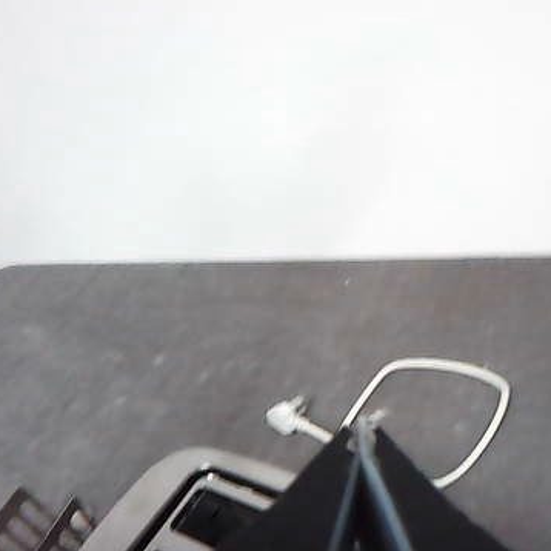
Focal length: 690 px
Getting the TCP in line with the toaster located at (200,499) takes 12.1 centimeters left and 23.4 centimeters down.
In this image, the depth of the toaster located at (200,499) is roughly 49.3 centimeters.
